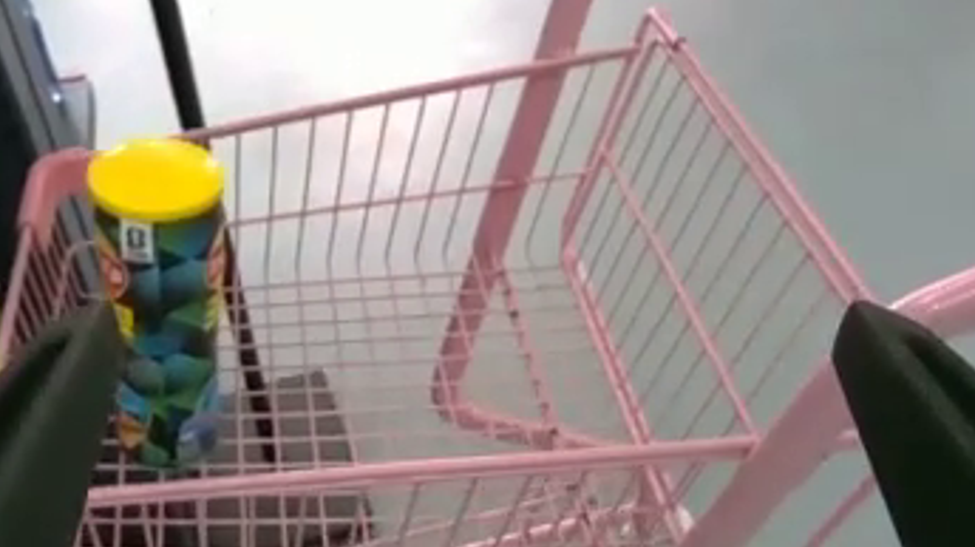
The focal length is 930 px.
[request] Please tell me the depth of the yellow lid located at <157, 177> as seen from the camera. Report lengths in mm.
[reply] The camera is 476 mm from the yellow lid located at <157, 177>.
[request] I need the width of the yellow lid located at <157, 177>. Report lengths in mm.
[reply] Around 66 mm, I'd say.
